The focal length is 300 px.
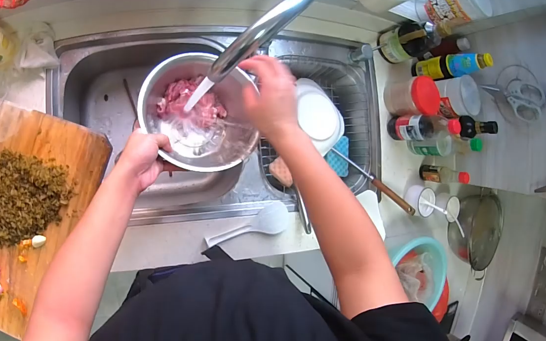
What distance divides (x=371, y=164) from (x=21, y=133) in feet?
2.729

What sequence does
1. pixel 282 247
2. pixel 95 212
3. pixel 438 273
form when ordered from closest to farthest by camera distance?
1. pixel 95 212
2. pixel 282 247
3. pixel 438 273

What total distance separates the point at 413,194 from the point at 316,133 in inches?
12.81

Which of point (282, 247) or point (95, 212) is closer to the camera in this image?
point (95, 212)

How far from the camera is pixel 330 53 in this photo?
0.748m

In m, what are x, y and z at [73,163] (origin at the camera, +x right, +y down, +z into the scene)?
(-0.377, -0.024, 0.489)

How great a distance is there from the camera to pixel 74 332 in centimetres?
24.9

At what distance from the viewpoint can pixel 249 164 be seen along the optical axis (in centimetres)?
67.4

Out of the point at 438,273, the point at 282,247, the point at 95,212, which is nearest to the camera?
the point at 95,212

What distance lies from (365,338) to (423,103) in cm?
60.3

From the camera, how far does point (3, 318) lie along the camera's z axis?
0.429 metres

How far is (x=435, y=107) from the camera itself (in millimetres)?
702

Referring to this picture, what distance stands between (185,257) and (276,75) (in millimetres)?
411

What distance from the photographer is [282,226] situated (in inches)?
27.07

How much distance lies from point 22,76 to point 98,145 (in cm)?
26.0

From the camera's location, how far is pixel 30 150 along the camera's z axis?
0.456 metres

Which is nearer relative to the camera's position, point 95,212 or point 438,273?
point 95,212

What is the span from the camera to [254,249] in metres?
0.656

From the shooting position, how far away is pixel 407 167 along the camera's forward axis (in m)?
0.833

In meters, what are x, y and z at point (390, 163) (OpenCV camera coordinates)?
(0.328, -0.027, 0.800)

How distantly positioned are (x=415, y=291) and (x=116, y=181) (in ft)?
2.423

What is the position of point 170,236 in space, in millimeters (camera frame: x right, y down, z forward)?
(-216, 139, 606)
